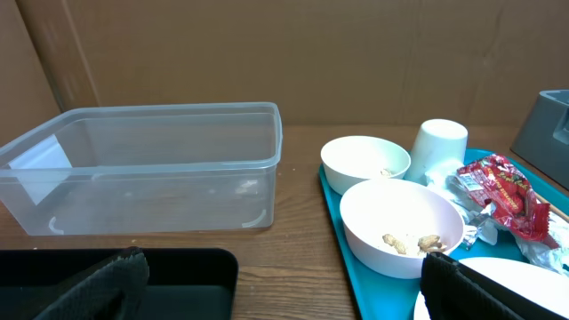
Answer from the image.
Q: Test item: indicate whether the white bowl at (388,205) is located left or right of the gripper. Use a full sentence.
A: With the gripper as reference, the white bowl at (388,205) sits to the right.
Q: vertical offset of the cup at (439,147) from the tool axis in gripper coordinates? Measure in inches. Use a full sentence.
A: In gripper coordinates, the vertical correction needed to align with the cup at (439,147) is 3.0 in down.
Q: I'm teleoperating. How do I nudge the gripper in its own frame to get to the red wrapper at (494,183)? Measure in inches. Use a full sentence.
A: The fingertips will meet the red wrapper at (494,183) after a gripper-frame move of 10.1 in to the right, 4.2 in down and 9.1 in forward.
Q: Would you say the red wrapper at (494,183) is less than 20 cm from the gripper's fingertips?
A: No.
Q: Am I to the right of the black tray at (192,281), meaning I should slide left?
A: Yes.
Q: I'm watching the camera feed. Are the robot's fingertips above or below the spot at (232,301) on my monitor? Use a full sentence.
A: The robot's fingertips appear above the spot at (232,301) in the photo.
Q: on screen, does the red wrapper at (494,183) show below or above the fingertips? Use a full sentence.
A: The red wrapper at (494,183) appears above the fingertips in the frame.
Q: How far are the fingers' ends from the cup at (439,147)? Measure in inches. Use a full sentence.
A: The cup at (439,147) sits 13.8 in from the gripper's fingertips.
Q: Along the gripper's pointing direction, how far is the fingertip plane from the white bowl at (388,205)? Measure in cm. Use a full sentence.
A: Along the gripper's pointing direction, the white bowl at (388,205) lies ahead of the fingertips by 21.5 cm.
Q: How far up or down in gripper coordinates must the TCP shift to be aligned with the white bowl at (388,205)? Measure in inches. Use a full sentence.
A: The TCP, moving up or down in the gripper's own frame to center on the white bowl at (388,205), needs to go 5.0 in down.
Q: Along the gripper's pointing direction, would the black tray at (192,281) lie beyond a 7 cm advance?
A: Yes.
